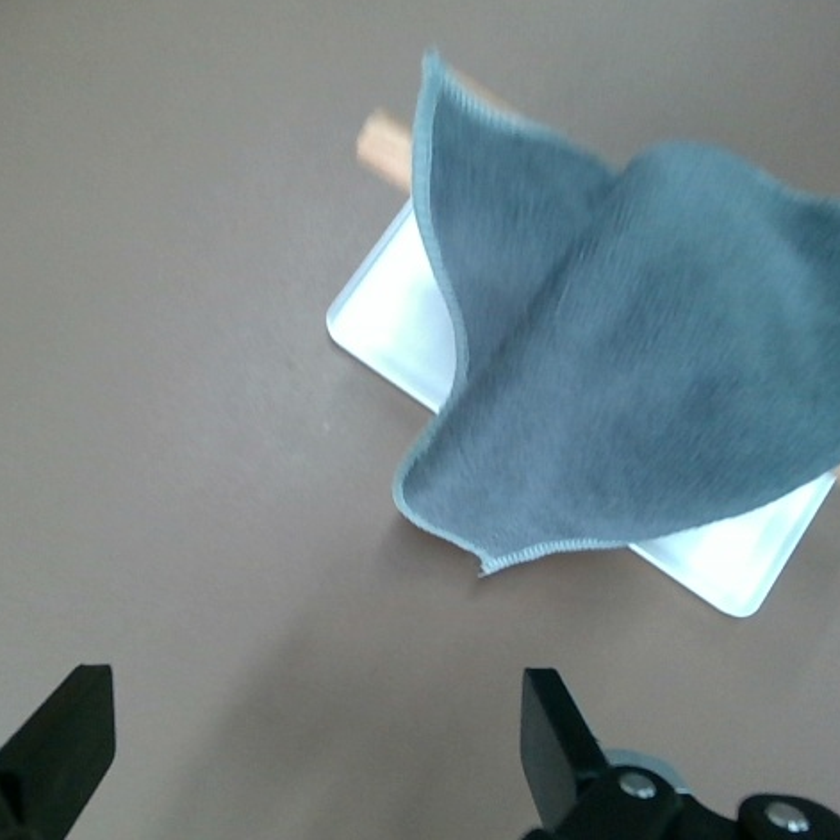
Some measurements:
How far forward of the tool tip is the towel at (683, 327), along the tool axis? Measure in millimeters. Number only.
39

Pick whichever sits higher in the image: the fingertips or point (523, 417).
point (523, 417)

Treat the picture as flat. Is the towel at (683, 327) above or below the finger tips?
above

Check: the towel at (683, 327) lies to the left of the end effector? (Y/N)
N

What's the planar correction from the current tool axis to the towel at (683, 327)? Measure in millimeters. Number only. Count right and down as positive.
100, -85

